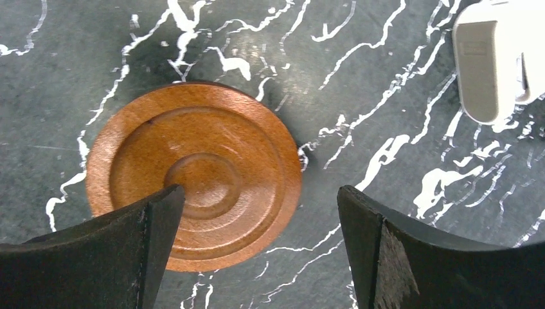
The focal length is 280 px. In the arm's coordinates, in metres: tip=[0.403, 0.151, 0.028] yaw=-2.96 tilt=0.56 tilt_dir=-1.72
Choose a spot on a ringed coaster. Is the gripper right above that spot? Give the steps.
Ringed coaster: pixel (195, 138)
Going straight down, the gripper lands at: (256, 185)
Gap right in the image ≈ -0.030 m
Gap up in the image ≈ 0.029 m
Image right, in the arm's axes = (cos(yaw), sin(yaw)) = (cos(-2.96), sin(-2.96)) = (-0.984, -0.181)
Image up, in the arm's axes = (-sin(yaw), cos(yaw)) = (0.181, -0.984)
Move = gap right * image right + gap up * image up = -0.030 * (-0.984, -0.181) + 0.029 * (0.181, -0.984) = (0.035, -0.023) m
Target = tip + move = (0.403, 0.151) + (0.035, -0.023) = (0.438, 0.128) m
Length of the move = sqrt(0.035^2 + (-0.023)^2) = 0.042 m
Lined up (within 0.02 m)? 0.042 >= 0.02, so no
